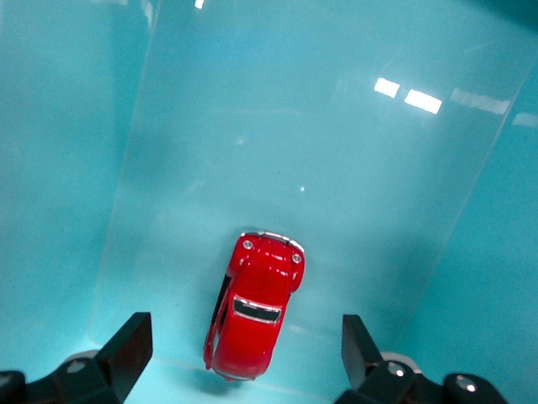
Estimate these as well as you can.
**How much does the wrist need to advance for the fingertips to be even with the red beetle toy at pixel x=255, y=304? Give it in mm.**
approx. 28 millimeters

